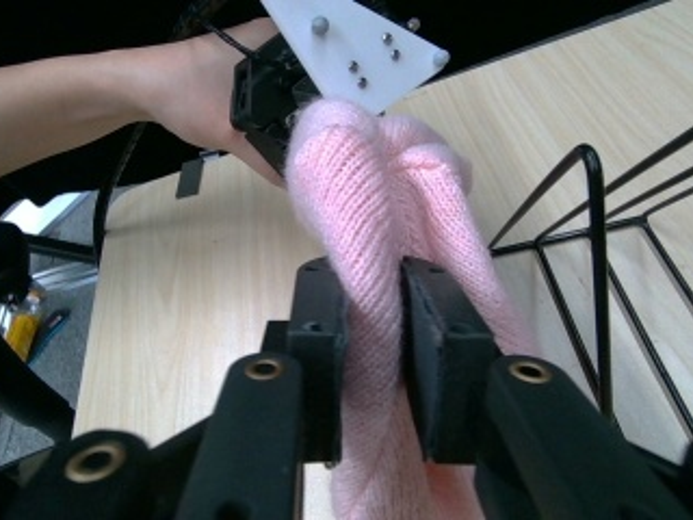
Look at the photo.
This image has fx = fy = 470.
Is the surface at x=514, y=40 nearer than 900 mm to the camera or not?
No.
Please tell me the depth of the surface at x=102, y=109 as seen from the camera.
That's 270 mm.
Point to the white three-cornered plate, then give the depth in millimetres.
x=356, y=42, 180 mm
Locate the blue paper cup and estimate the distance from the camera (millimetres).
I can't find the blue paper cup in this picture.
